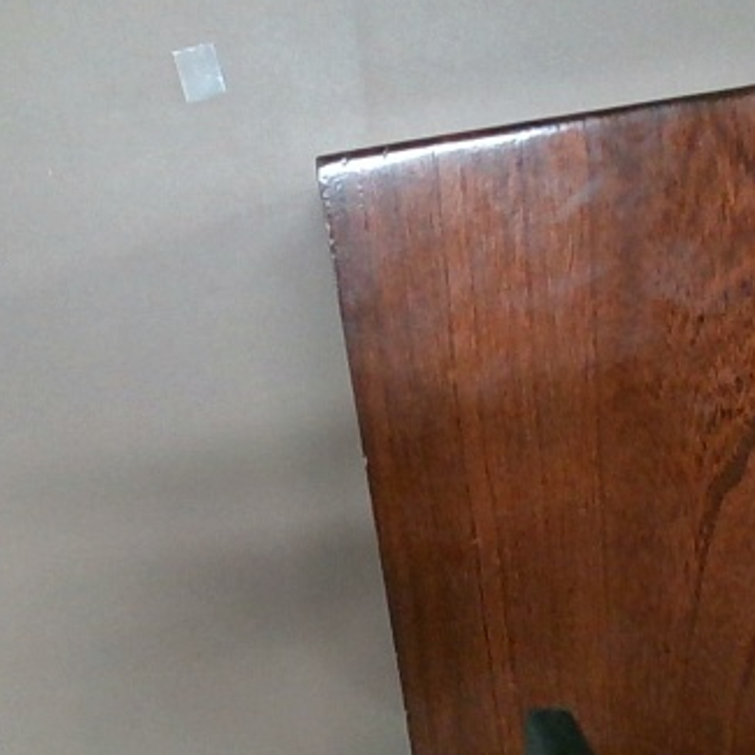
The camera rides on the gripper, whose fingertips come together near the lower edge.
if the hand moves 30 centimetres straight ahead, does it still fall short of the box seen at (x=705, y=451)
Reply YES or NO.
NO
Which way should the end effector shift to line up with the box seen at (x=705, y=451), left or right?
right
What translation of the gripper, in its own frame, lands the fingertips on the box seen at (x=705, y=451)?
right 15.5 centimetres, up 2.5 centimetres and forward 17.3 centimetres
